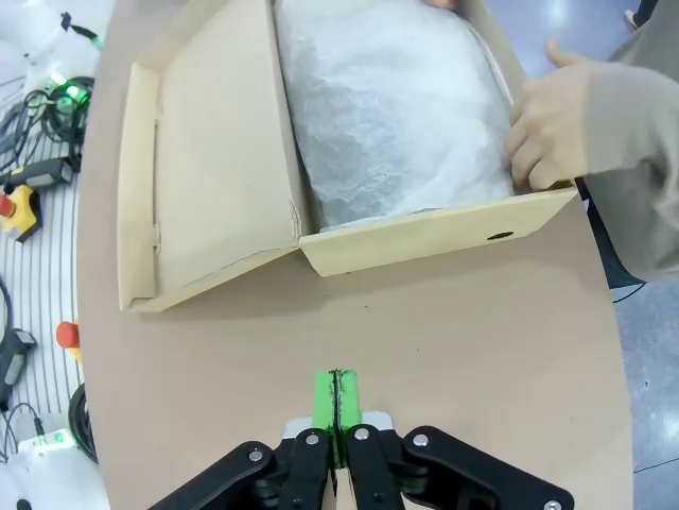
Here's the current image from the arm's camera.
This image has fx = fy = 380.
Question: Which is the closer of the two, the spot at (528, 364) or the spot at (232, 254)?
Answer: The spot at (232, 254), I think.

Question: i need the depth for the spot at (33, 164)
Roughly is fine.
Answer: 57 cm or so.

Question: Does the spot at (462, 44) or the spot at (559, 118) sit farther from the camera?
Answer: Probably the spot at (462, 44).

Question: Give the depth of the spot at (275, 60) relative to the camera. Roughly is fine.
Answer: I'd say 30 cm.

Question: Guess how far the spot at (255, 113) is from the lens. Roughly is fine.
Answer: Roughly 30 cm from the viewpoint.

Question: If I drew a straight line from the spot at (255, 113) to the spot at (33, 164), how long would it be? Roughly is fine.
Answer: Close to 60 cm.

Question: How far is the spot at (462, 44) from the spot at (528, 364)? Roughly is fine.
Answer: I'd say 31 cm.

